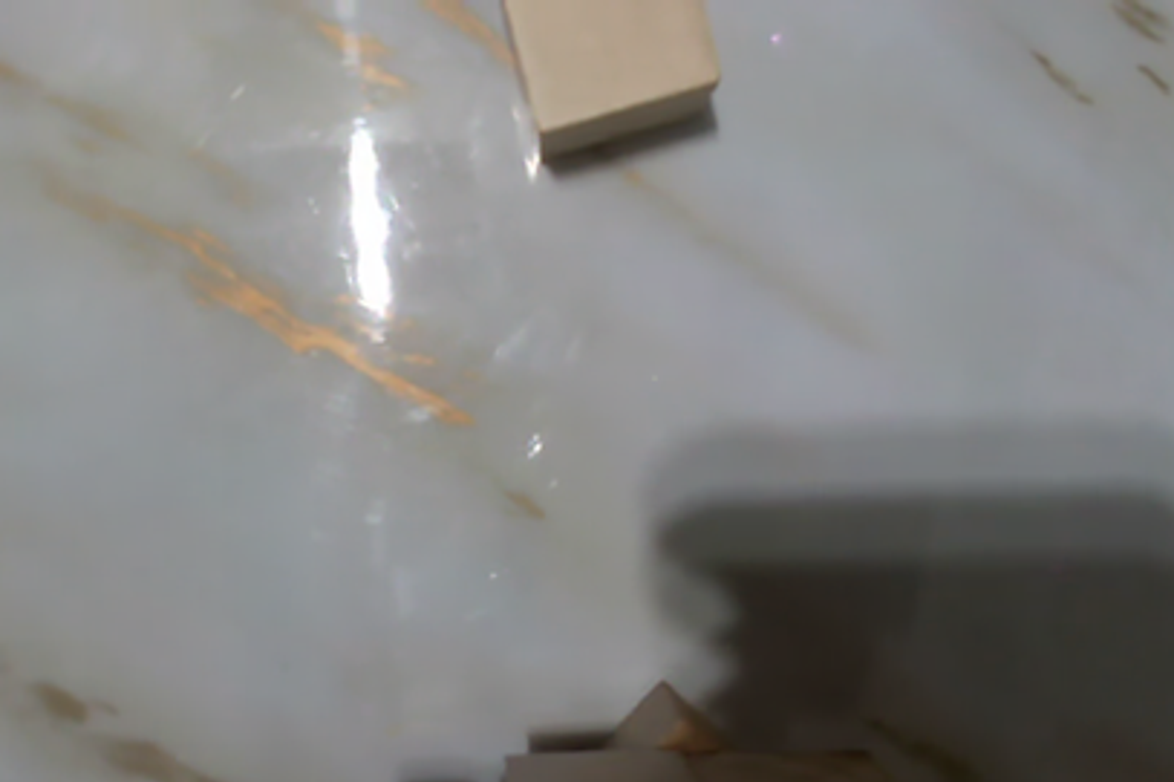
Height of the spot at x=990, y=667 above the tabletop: 0.00 m.
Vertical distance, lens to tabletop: 0.24 m.
